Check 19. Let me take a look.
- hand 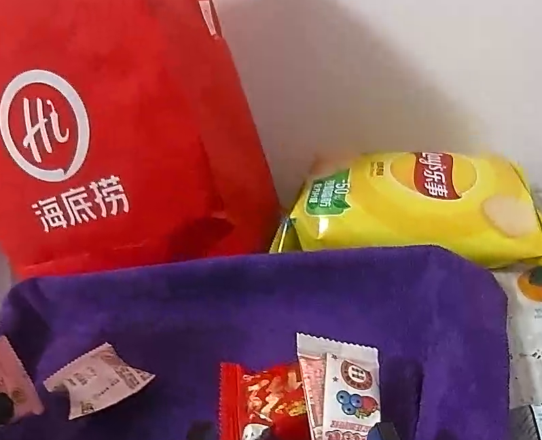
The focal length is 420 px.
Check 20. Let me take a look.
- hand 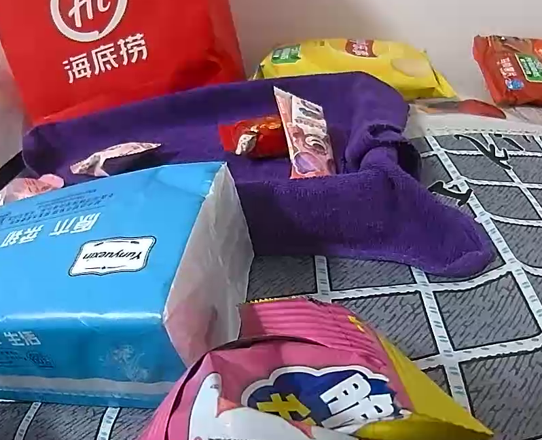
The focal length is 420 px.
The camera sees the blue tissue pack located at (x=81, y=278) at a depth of 0.12 m.
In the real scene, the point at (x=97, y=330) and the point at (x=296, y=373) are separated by 0.06 m, point to point.
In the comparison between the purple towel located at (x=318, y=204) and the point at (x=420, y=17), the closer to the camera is the purple towel located at (x=318, y=204).
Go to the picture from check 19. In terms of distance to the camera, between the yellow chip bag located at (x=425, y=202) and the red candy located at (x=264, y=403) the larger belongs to the yellow chip bag.
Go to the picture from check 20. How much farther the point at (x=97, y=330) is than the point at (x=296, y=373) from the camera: 0.03 m.
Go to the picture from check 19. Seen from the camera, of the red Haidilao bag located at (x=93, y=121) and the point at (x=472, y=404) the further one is the red Haidilao bag located at (x=93, y=121).
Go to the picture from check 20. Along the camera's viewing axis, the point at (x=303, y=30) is 0.45 m out.
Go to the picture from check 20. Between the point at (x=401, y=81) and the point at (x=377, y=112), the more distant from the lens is the point at (x=401, y=81).
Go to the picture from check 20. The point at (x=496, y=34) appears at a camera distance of 0.42 m.
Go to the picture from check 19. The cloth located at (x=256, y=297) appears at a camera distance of 0.24 m.
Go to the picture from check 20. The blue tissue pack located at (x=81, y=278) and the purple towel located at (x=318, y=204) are 0.10 m apart.
